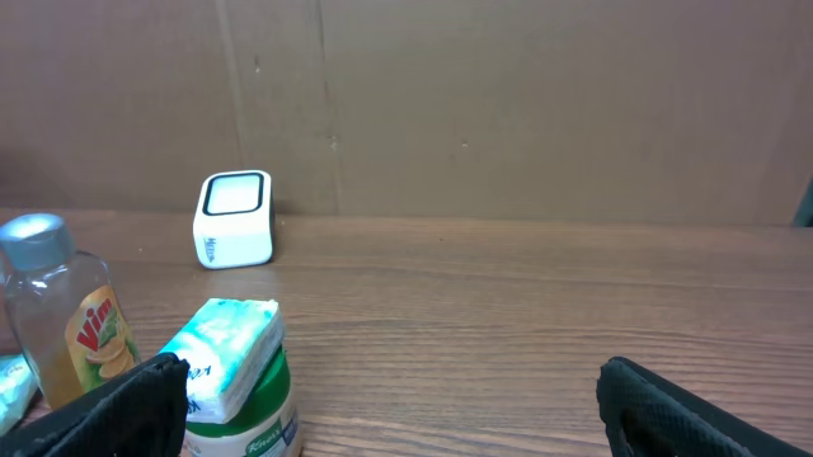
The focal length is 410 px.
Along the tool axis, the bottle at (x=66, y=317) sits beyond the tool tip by 0.133m.
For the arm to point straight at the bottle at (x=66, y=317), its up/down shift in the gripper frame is 0.085m down.
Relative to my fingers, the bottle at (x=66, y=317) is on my left.
